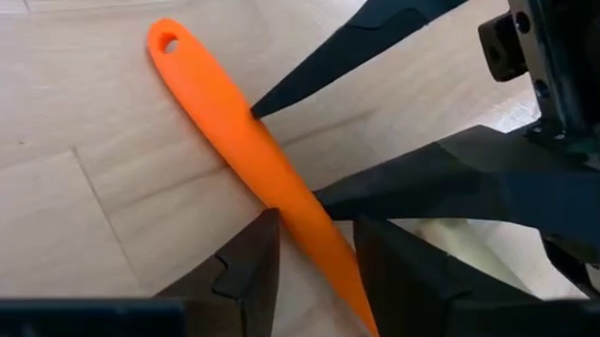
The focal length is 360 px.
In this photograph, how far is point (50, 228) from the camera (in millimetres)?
71

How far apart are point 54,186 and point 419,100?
14.1 centimetres

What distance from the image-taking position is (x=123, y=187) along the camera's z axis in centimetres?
8.1

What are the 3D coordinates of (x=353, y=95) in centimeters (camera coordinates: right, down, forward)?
(2.0, -2.8, 13.6)

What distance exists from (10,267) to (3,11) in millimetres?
65

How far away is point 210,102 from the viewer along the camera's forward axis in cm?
9.4

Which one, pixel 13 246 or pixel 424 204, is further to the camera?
pixel 424 204

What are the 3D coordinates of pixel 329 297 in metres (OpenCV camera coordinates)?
(0.008, 0.035, 0.098)

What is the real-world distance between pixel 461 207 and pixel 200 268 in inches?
2.64

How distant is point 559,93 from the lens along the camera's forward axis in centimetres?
9.0

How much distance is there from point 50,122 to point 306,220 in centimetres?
6.6

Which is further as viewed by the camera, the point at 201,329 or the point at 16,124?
the point at 16,124

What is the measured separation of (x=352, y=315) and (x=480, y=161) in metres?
0.054

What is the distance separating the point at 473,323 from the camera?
0.053 m

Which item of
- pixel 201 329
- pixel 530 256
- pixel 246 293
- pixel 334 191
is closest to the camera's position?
pixel 201 329

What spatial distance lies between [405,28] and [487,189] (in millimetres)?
45

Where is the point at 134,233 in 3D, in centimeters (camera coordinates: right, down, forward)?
(-3.7, 1.5, 7.9)

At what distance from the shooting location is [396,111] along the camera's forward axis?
148 mm

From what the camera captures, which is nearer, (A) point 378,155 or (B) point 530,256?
(A) point 378,155

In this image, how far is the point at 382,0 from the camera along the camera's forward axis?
0.075 m

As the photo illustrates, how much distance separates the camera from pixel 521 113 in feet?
0.675

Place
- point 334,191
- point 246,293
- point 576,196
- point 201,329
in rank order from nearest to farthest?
1. point 201,329
2. point 246,293
3. point 576,196
4. point 334,191

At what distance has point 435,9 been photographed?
0.073 metres
